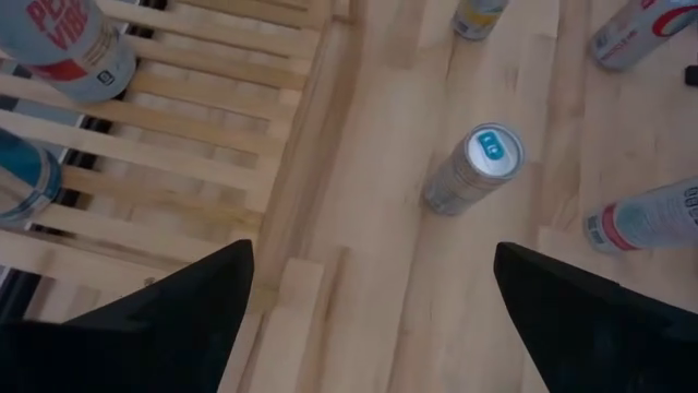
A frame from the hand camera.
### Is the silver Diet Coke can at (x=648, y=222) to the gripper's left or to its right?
Compared with the jaws, the silver Diet Coke can at (x=648, y=222) is off to the right.

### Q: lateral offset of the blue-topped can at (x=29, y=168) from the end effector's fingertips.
To line the gripper up with the blue-topped can at (x=29, y=168), it needs to move 20.2 cm to the left.

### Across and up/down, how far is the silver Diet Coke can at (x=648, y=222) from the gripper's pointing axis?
In the gripper frame, pointing the fingers straight at the silver Diet Coke can at (x=648, y=222) calls for a shift of 27.2 cm to the right and 7.8 cm down.

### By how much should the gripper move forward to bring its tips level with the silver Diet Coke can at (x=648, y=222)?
Ignoring sideways offset, the silver Diet Coke can at (x=648, y=222) is ahead of the fingertips along the gripper's axis by 21.0 cm.

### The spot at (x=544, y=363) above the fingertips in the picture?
No.

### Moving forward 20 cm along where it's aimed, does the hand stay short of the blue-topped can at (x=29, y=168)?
no

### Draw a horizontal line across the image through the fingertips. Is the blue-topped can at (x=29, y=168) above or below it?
The blue-topped can at (x=29, y=168) appears above the fingertips in the image.

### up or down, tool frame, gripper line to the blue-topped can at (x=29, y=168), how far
The vertical component of the blue-topped can at (x=29, y=168)'s offset from the gripper axis, in the wrist image, is 0.2 cm up.

